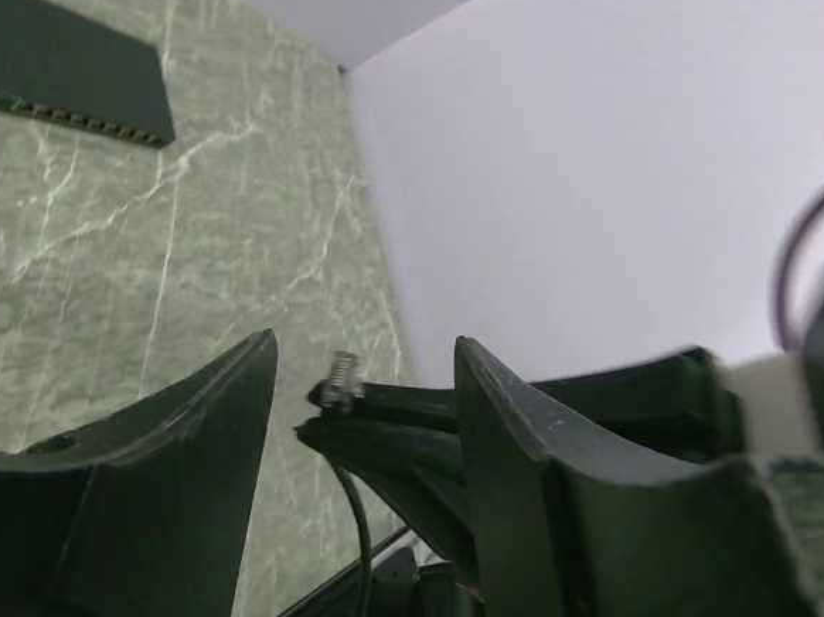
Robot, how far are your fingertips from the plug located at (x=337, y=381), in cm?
~2.8 cm

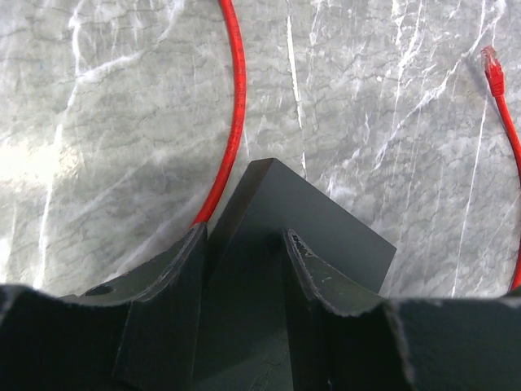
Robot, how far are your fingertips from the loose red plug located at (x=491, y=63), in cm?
~27.1 cm

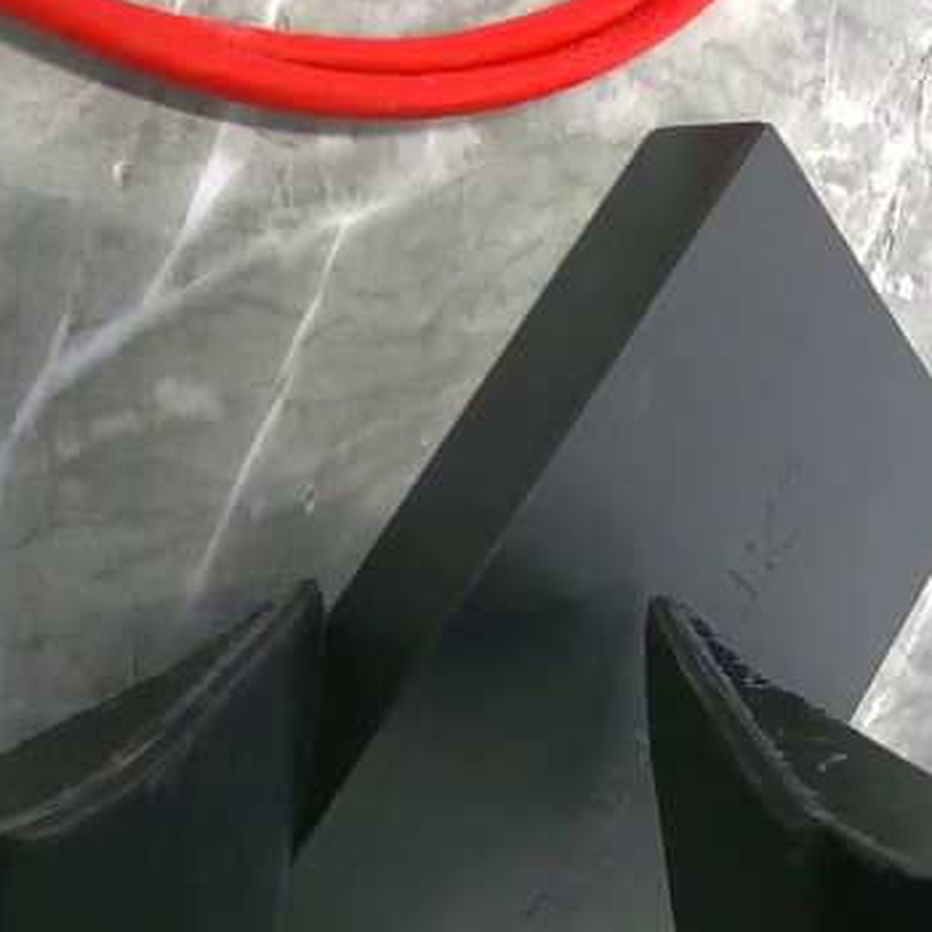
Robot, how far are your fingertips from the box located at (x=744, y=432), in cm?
~5.0 cm

